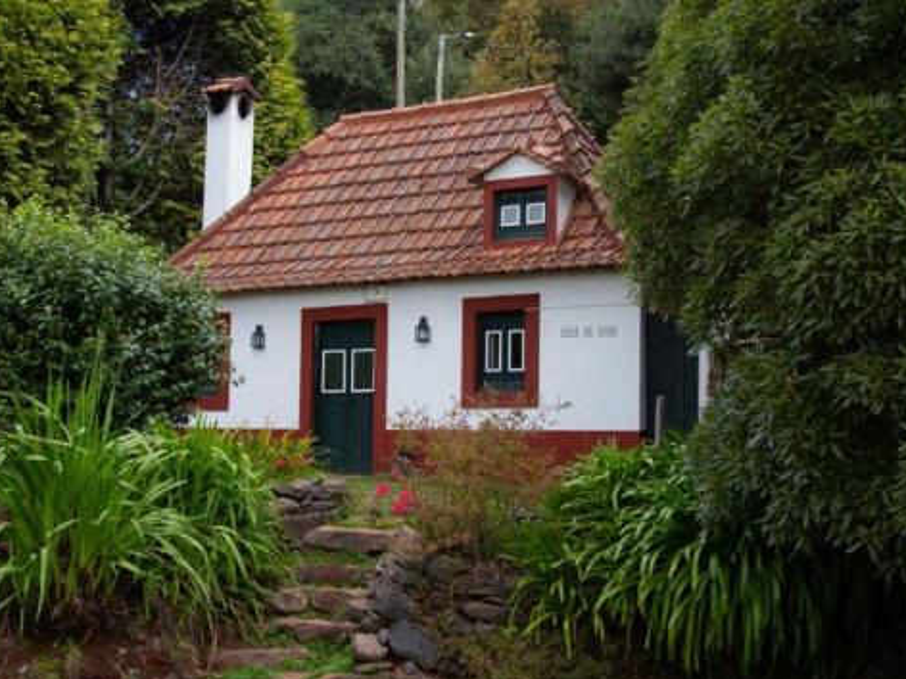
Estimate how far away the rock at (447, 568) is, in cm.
725.0
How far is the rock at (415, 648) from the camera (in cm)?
698.8
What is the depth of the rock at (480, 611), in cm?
709.4
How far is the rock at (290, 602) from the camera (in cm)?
758.2
